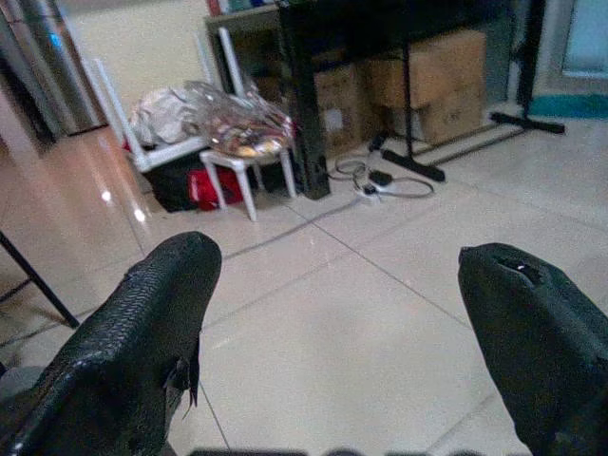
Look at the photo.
Q1. Distance of point (168, 142) from the lens?
A1. 1.53 m.

Q2. What's the depth to point (229, 14)?
A2. 1.44 m.

Q3. Does point (465, 397) lie beyond 0.4 m of the camera? Write 1 for yes and 0 for no.
A3. 1

